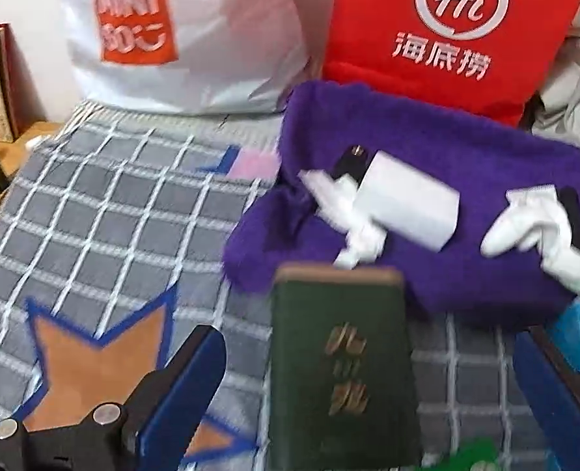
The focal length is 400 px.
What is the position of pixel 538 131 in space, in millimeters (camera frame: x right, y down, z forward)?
(304, -131, 416)

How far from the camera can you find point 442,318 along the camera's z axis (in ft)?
0.936

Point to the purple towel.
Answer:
(441, 173)

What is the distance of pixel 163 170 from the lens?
348 mm

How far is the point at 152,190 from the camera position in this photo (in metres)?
0.336

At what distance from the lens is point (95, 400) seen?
0.234m

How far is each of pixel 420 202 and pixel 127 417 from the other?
0.268m

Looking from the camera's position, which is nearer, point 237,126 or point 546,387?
point 546,387

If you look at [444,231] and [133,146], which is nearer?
[444,231]

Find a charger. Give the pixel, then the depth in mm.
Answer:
(411, 200), 297 mm

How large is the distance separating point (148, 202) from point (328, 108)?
192 mm

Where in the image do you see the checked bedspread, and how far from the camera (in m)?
(116,227), 0.313 m

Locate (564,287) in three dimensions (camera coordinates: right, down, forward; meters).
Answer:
(0.242, 0.050, 0.294)

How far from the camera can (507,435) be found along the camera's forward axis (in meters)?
0.232

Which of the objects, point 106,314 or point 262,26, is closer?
point 106,314

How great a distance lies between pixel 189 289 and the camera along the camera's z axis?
286mm

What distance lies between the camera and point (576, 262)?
26.5 centimetres

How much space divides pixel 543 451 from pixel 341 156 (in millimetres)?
310

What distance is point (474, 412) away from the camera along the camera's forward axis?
0.243 m

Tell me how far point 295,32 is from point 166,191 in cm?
19.4
